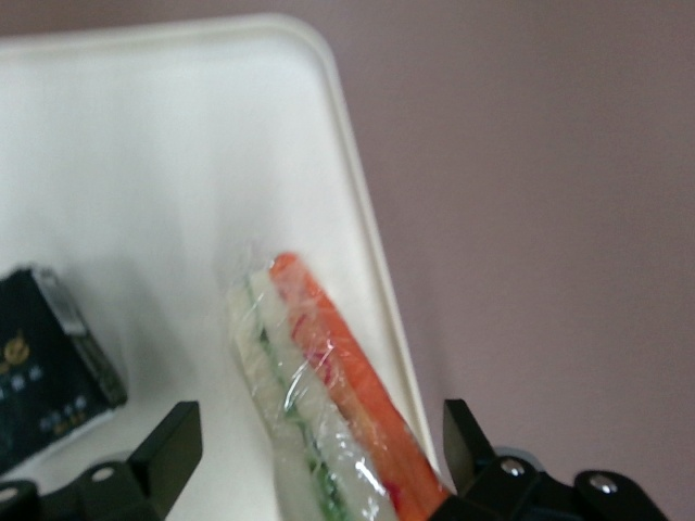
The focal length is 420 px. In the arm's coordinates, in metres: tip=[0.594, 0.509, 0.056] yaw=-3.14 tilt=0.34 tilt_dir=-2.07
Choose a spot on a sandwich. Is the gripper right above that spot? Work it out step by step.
Sandwich: pixel (315, 381)
Going straight down, the gripper lands at: (318, 391)
Error right in the image ≈ -0.001 m
Error up in the image ≈ 0.005 m
Image right, in the arm's axes = (cos(yaw), sin(yaw)) = (cos(-3.14), sin(-3.14)) = (-1.000, -0.002)
Image up, in the arm's axes = (-sin(yaw), cos(yaw)) = (0.002, -1.000)
Move = error right * image right + error up * image up = -0.001 * (-1.000, -0.002) + 0.005 * (0.002, -1.000) = (0.001, -0.005) m
Goal = tip + move = (0.594, 0.509) + (0.001, -0.005) = (0.595, 0.504) m
Length of the move = sqrt(0.001^2 + (-0.005)^2) = 0.005 m
Lined up (within 0.02 m)? 0.005 < 0.02, so yes
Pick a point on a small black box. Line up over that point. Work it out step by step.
Small black box: pixel (49, 359)
Going straight down, the gripper lands at: (318, 391)
Error right in the image ≈ -0.115 m
Error up in the image ≈ 0.017 m
Image right, in the arm's axes = (cos(yaw), sin(yaw)) = (cos(-3.14), sin(-3.14)) = (-1.000, -0.002)
Image up, in the arm's axes = (-sin(yaw), cos(yaw)) = (0.002, -1.000)
Move = error right * image right + error up * image up = -0.115 * (-1.000, -0.002) + 0.017 * (0.002, -1.000) = (0.115, -0.017) m
Goal = tip + move = (0.594, 0.509) + (0.115, -0.017) = (0.709, 0.492) m
Length of the move = sqrt(0.115^2 + (-0.017)^2) = 0.116 m
Already lined up (within 0.02 m)? 0.116 >= 0.02, so no
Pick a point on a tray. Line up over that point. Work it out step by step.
Tray: pixel (163, 163)
Going straight down, the gripper lands at: (318, 391)
Error right in the image ≈ -0.081 m
Error up in the image ≈ 0.119 m
Image right, in the arm's axes = (cos(yaw), sin(yaw)) = (cos(-3.14), sin(-3.14)) = (-1.000, -0.002)
Image up, in the arm's axes = (-sin(yaw), cos(yaw)) = (0.002, -1.000)
Move = error right * image right + error up * image up = -0.081 * (-1.000, -0.002) + 0.119 * (0.002, -1.000) = (0.081, -0.119) m
Goal = tip + move = (0.594, 0.509) + (0.081, -0.119) = (0.675, 0.390) m
Length of the move = sqrt(0.081^2 + (-0.119)^2) = 0.144 m
Already lined up (within 0.02 m)? 0.144 >= 0.02, so no
